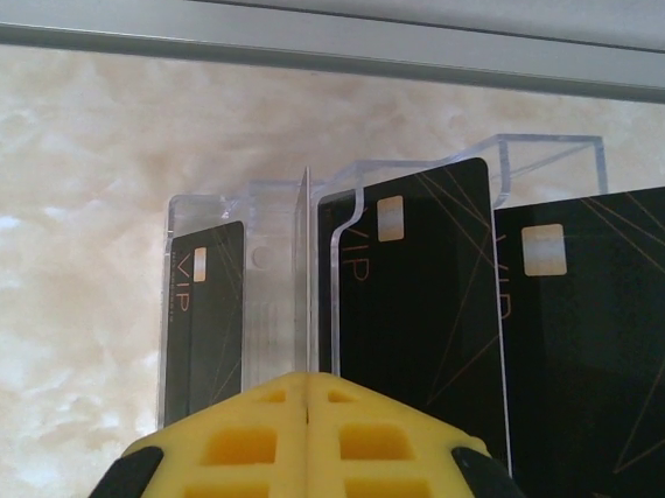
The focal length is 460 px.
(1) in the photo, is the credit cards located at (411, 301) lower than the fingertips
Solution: No.
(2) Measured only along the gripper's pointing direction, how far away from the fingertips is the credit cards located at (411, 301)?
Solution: 2.0 cm.
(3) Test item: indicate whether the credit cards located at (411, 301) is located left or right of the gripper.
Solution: Right.
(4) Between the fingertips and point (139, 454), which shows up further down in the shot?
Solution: Point (139, 454).
